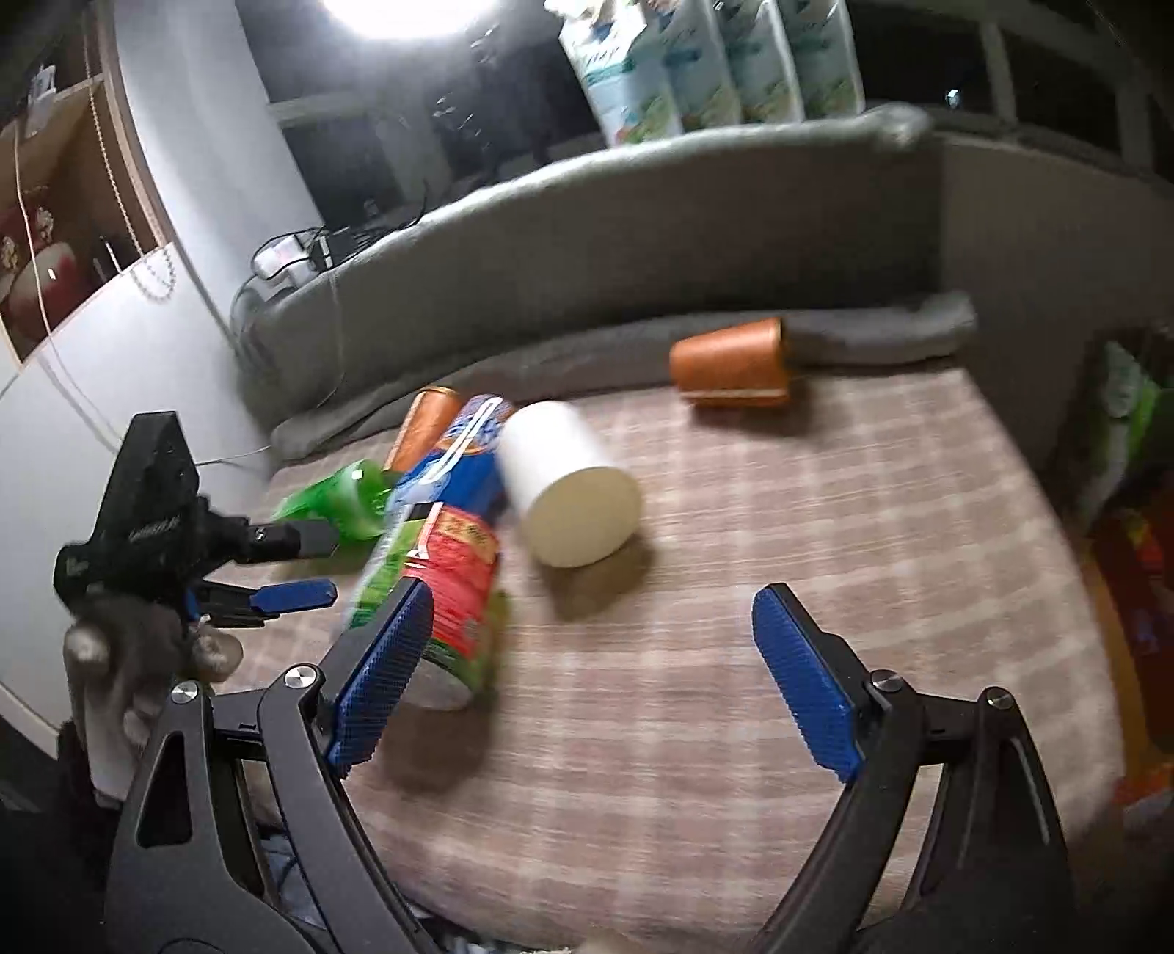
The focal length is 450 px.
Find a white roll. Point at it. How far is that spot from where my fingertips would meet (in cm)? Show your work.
Where the fingertips would meet: at (593, 589), depth ≈ 12.9 cm
White roll: at (577, 505), depth ≈ 24.5 cm
Forward = object depth − fingertip depth = 24.5 − 12.9 = 11.6 cm
Right of the fingertips ≈ -0.8 cm
Down from the fingertips ≈ -1.5 cm
Total distance = √(forward² + right² + down²) = √(11.6² + (-0.8)² + (-1.5)²) = 11.7 cm
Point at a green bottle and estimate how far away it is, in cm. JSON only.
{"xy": [352, 498], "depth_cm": 32.0}
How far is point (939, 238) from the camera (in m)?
0.267
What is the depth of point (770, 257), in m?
0.329
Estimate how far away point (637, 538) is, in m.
0.279
